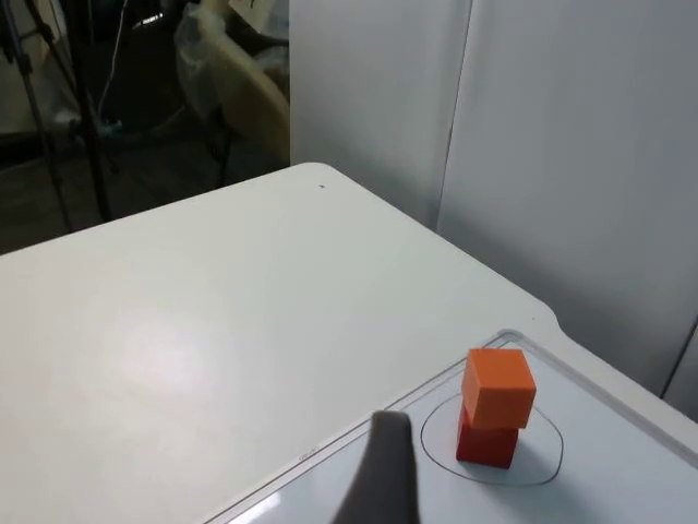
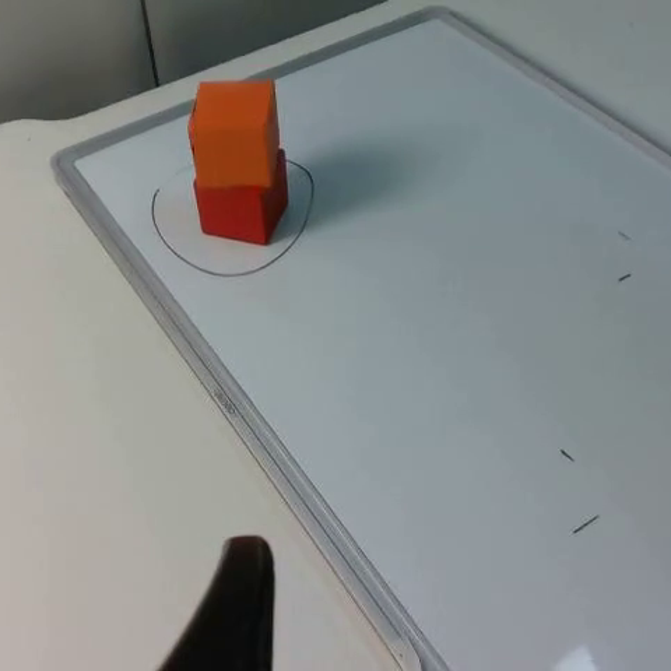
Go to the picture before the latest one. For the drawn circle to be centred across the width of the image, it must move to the left.
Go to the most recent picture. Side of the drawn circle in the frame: left.
